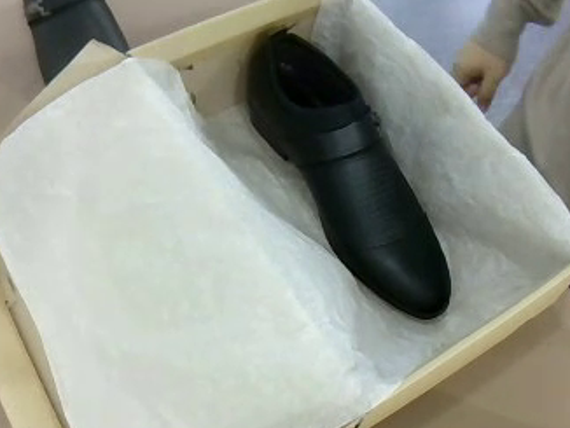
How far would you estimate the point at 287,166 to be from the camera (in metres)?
0.539

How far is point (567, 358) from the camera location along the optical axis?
456mm

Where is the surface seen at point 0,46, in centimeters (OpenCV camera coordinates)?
(-32.5, -20.2, 67.7)

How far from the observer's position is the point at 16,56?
66.5 centimetres

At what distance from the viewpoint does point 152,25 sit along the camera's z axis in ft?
2.190

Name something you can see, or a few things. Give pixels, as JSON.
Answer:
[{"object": "box", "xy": [383, 413]}]

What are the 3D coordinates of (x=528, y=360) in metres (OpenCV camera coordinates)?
(0.189, 0.108, 0.457)

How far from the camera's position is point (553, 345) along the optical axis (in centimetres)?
46.2

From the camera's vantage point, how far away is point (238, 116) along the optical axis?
576mm

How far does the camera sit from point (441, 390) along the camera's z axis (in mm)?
460

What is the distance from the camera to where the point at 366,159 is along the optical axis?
1.590 feet
